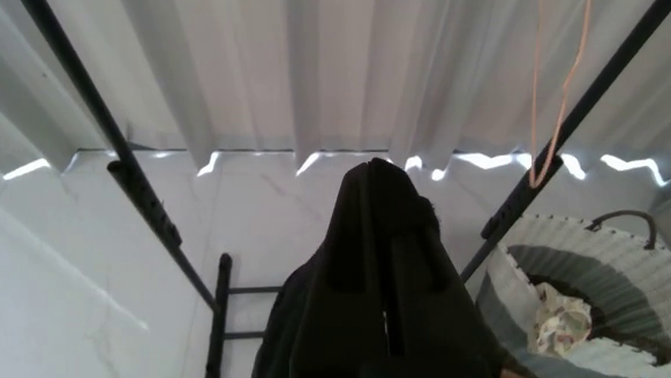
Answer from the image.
the spot at column 459, row 163 depth (from camera): 1.55 m.
the spot at column 587, row 140 camera distance: 1.41 m.
the spot at column 332, row 88 z-depth: 1.26 m.
distance from camera to the spot at column 206, row 264: 1.27 m.
the spot at column 587, row 140 to the spot at column 206, row 264 straight line: 1.48 m.
the spot at column 22, row 131 z distance from camera: 1.25 m.
farther target (the spot at column 55, row 241, the spot at column 618, row 9): The spot at column 55, row 241.
